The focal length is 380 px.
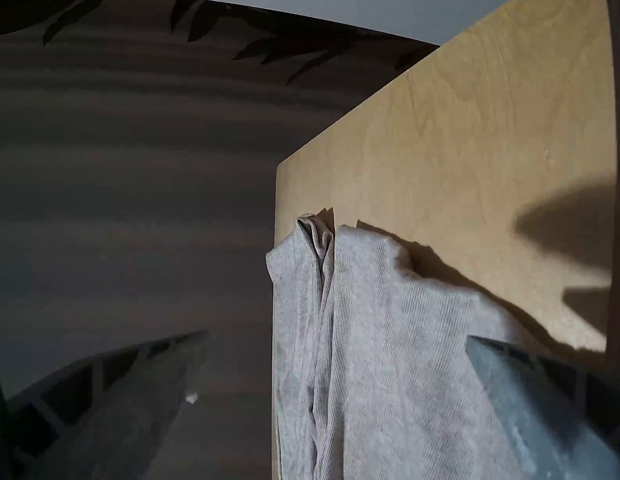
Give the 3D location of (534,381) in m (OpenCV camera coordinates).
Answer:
(0.048, 0.031, 0.076)

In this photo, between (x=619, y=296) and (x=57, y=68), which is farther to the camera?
(x=57, y=68)

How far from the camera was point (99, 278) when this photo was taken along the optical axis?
1056 mm

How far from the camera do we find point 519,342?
137 millimetres

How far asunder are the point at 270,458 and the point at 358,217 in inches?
46.03

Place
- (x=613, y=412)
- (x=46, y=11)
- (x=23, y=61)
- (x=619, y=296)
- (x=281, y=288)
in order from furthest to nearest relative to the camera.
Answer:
(x=23, y=61), (x=46, y=11), (x=281, y=288), (x=619, y=296), (x=613, y=412)

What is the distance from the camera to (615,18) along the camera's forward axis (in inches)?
4.16

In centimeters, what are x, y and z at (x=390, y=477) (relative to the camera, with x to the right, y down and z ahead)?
(5.1, 15.4, 23.2)

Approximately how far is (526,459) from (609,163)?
0.319ft

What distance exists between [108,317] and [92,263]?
158 millimetres

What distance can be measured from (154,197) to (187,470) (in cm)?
84.8

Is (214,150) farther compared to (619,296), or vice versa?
(214,150)

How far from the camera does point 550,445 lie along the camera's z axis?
6.5 centimetres

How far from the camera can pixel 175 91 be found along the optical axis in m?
1.098

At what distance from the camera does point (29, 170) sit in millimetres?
1005

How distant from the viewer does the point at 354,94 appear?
1.236 meters

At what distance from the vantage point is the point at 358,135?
0.320 m

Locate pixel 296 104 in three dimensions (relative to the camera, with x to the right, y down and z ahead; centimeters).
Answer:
(-4.6, -43.0, 118.7)

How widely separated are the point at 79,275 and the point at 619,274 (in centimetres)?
120.0

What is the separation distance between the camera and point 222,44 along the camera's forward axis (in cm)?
112.8

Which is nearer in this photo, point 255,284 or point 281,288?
point 281,288

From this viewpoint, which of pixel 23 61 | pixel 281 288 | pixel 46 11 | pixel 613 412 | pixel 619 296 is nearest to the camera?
pixel 613 412

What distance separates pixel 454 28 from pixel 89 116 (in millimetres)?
986
